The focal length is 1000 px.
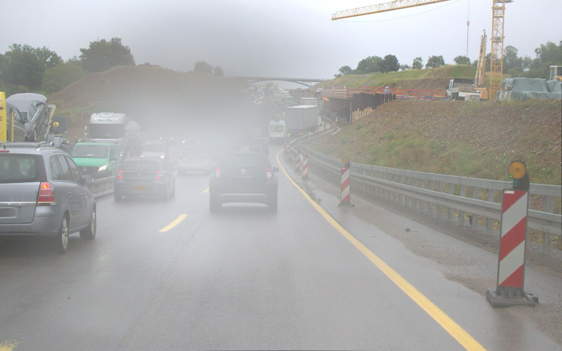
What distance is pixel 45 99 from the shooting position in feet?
46.5

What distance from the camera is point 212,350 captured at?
7.83m

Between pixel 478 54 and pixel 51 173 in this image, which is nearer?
pixel 478 54

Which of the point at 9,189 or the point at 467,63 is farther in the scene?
the point at 9,189

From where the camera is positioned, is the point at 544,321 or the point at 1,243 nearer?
the point at 544,321

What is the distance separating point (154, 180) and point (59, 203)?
16.7 meters

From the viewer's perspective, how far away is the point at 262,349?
8.05 meters

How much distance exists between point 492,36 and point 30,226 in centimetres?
710

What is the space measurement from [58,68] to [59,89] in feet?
0.97

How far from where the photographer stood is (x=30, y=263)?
13891 mm

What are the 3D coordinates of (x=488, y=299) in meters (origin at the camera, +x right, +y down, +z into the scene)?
(2.19, 1.33, 10.51)

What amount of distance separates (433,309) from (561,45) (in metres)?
3.02

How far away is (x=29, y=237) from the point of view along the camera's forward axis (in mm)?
14052

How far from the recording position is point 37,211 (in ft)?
46.1

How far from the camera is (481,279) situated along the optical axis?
12.8 m

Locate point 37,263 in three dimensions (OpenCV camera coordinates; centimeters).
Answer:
(-338, 128, 1406)

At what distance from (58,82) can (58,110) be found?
0.39m

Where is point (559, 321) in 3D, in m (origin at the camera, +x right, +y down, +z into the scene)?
(2.86, 1.52, 10.25)

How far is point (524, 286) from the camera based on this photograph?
34.3ft

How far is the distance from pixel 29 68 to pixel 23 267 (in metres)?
2.75

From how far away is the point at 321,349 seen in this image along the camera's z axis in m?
7.96
